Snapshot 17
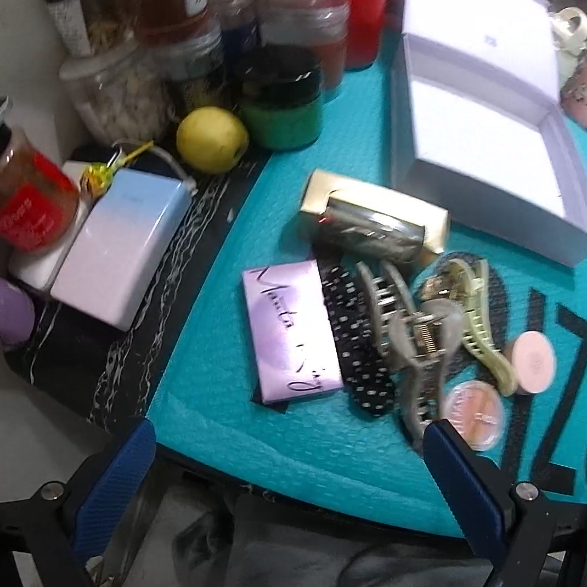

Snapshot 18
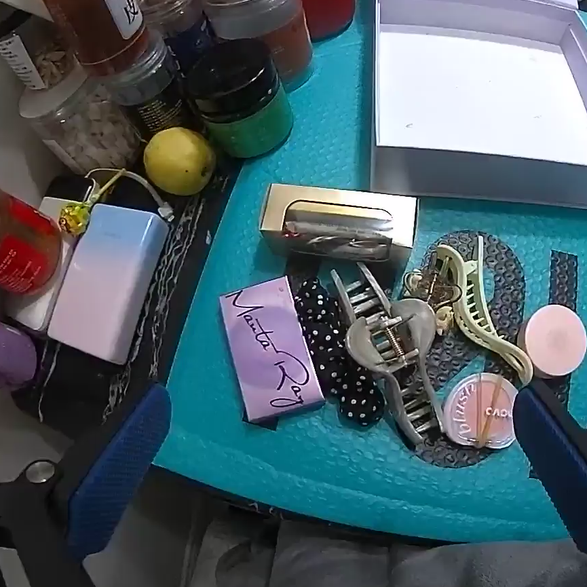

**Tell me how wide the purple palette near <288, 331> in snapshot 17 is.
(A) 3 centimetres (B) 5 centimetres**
(B)

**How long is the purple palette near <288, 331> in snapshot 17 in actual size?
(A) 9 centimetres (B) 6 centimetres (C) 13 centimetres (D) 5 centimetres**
(A)

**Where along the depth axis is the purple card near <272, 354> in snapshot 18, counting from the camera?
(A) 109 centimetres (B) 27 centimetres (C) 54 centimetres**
(B)

